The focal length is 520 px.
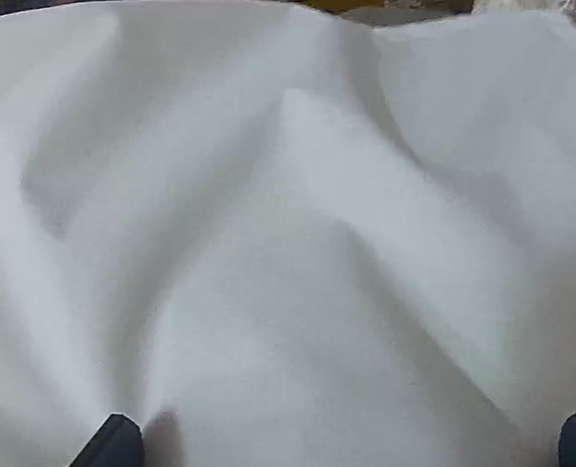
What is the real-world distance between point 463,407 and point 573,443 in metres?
0.028

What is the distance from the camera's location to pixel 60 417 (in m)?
0.117

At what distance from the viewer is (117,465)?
3.71 inches

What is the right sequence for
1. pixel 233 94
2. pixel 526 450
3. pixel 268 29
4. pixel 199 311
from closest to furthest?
pixel 526 450
pixel 199 311
pixel 233 94
pixel 268 29

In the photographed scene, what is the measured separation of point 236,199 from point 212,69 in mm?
60

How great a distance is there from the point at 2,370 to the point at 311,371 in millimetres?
87

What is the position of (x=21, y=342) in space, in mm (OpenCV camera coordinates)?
(-77, 29, 132)

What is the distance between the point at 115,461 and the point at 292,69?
0.148 meters

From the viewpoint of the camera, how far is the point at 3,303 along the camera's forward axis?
0.461 ft

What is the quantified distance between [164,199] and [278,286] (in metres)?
0.046

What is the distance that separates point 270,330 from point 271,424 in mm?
25

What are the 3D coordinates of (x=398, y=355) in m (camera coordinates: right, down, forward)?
(0.026, 0.029, 0.120)

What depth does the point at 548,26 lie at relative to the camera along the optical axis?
255 millimetres

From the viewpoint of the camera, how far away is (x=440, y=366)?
11.9 centimetres

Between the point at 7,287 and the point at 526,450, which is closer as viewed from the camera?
the point at 526,450

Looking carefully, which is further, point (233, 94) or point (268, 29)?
point (268, 29)

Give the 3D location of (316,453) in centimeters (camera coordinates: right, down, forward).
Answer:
(0.6, 4.8, 10.6)

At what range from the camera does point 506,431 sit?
0.106 meters

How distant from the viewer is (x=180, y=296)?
13.7 centimetres

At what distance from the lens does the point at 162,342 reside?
12.9 centimetres

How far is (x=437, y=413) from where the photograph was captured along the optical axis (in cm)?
11.1

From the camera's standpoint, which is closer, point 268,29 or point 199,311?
point 199,311

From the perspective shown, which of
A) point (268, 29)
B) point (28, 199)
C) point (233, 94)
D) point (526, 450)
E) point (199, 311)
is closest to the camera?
point (526, 450)
